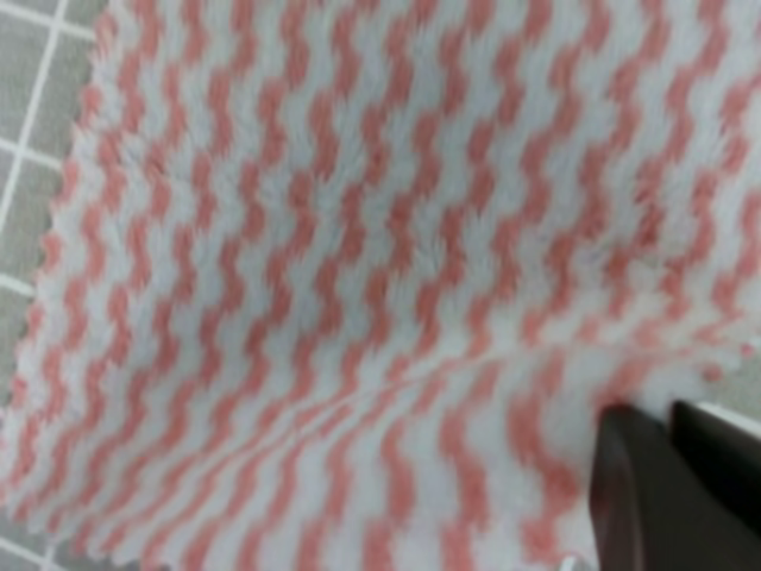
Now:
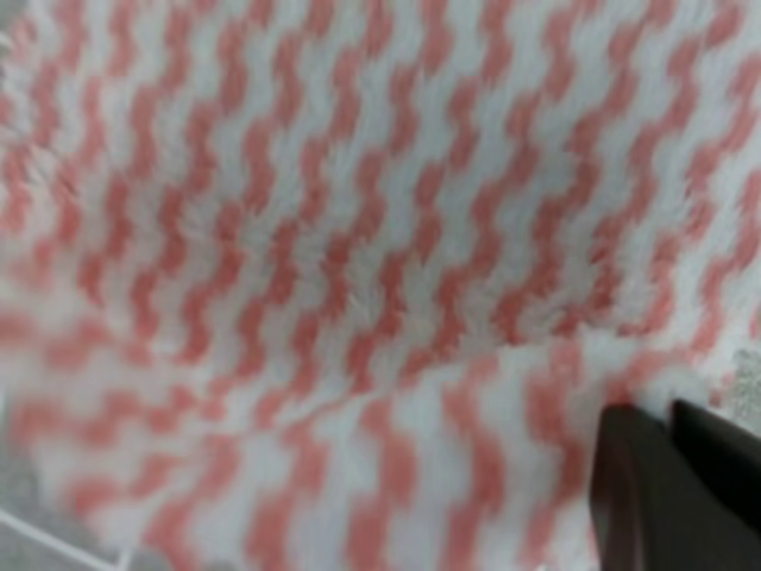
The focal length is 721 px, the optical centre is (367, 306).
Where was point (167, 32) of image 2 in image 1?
[237, 21]
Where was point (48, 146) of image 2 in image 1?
[136, 131]
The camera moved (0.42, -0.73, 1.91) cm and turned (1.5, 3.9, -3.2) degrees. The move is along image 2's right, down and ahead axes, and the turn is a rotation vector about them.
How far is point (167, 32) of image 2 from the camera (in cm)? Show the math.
Same point in image 1: (237, 21)
Lens distortion: small
With the camera's turn undone = (237, 21) rotated by (-1.5, -3.9, 3.2) degrees = (203, 31)
Shift in x = 203 - 167 = 36 px
Pixels from centre = 203 - 367 = -164 px
Depth = (focal length · move right - pixels from centre · move ahead) / shift = (721 · 0.42 - (-164) · 1.91) / 36 = (302.82 - (-313.24)) / 36 = 616.06 / 36 = 17.1 cm
